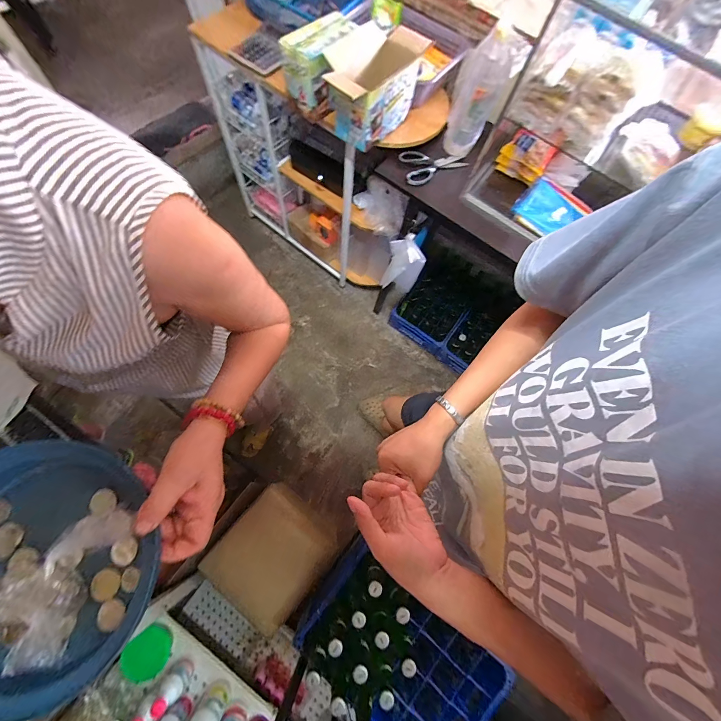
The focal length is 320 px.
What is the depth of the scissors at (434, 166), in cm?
89.0
